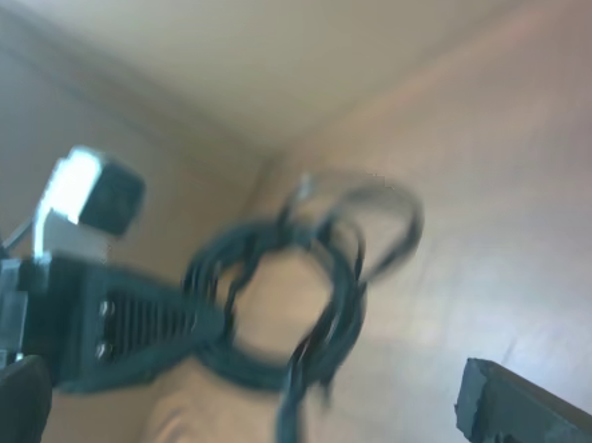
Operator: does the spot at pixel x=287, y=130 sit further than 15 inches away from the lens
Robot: Yes
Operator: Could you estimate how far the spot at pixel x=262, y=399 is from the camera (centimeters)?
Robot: The camera is 53.3 centimeters from the spot at pixel x=262, y=399.
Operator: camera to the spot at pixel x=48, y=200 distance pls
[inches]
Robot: Maybe 9.3 inches.
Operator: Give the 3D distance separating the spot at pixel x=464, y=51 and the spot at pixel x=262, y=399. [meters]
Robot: I get 0.497 meters.
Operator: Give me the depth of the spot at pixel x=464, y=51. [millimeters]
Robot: Its depth is about 549 millimeters.
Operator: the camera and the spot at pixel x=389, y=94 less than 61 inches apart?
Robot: Yes
